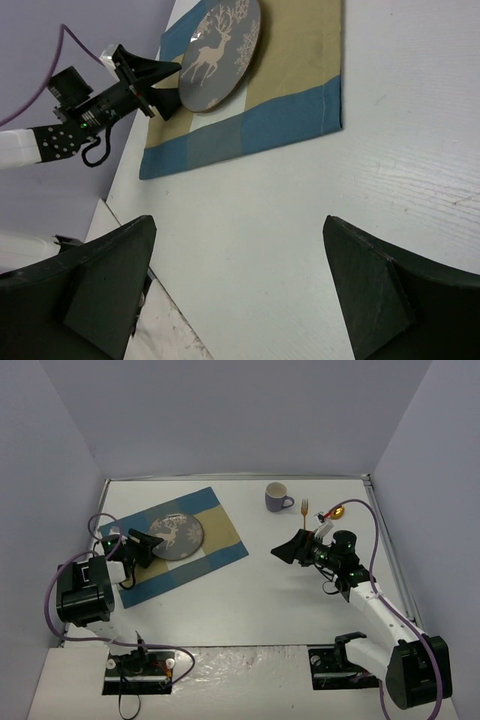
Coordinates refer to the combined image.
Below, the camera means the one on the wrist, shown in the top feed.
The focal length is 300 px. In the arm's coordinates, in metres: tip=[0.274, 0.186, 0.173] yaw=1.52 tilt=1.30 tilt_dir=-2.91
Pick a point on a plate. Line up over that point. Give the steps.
Plate: pixel (221, 52)
Where the gripper would land: (376, 245)
Offset right in the picture ~ -0.207 m
Offset up in the picture ~ 0.340 m
Picture right, in the arm's axes = (cos(yaw), sin(yaw)) = (cos(1.52), sin(1.52)) = (0.051, 0.999)
Picture up, in the arm's axes = (-sin(yaw), cos(yaw)) = (-0.999, 0.051)
Move = offset right * picture right + offset up * picture up = -0.207 * (0.051, 0.999) + 0.340 * (-0.999, 0.051) = (-0.350, -0.189) m
Goal = tip + move = (0.274, 0.186) + (-0.350, -0.189) = (-0.076, -0.003) m
Distance to move = sqrt((-0.350)**2 + (-0.189)**2) = 0.398 m
Lined up before moving (within 0.02 m)? 0.398 >= 0.02, so no
